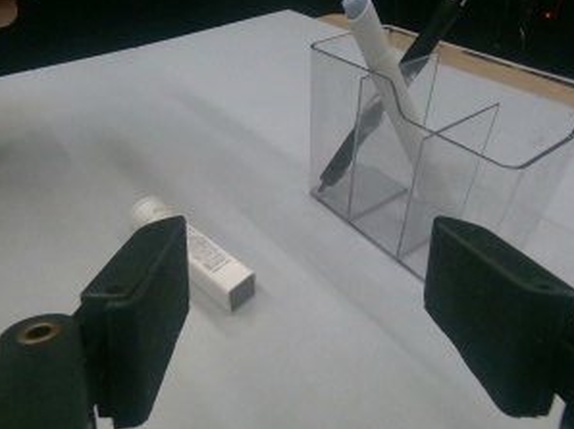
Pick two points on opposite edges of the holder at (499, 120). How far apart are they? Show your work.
Physical span: about 12.8 cm
Edge pixels: (313, 125), (551, 195)
Apparent span = sqrt((551 - 313)^2 + (195 - 125)^2) = 248 px
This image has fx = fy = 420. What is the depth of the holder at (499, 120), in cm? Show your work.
Distance from the camera = focal length * physical span / apparent span = 420 * 12.8 / 248 = 21.7 cm
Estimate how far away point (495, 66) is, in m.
0.209
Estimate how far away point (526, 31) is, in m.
1.798
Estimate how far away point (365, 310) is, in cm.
21.7
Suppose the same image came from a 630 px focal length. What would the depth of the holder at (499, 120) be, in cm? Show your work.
Distance from the camera = focal length * physical span / apparent span = 630 * 12.8 / 248 = 32.5 cm
